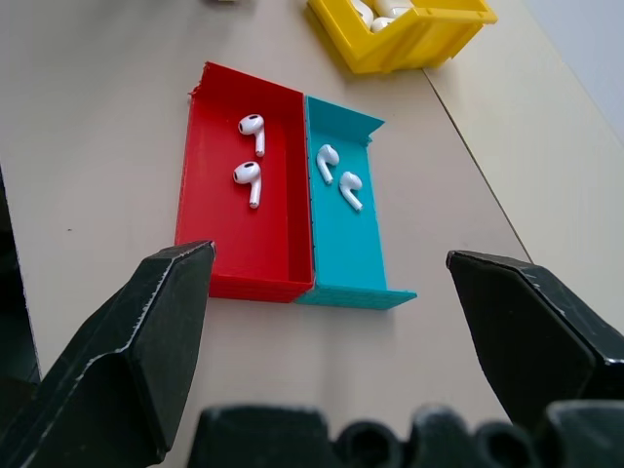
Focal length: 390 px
Operator: the red plastic tray at pixel (263, 262) how wide
Robot: about 0.080 m
Operator: which one closer to camera, the red plastic tray at pixel (263, 262) or the tiny glossy white stemmed earbud at pixel (328, 155)?
Robot: the red plastic tray
Operator: Please estimate how far the red plastic tray at pixel (263, 262) lies from the tiny glossy white stemmed earbud at pixel (328, 155).
Robot: about 0.102 m
Operator: The adjoining blue tray at pixel (349, 272) is how far from the camera?
Robot: about 0.265 m
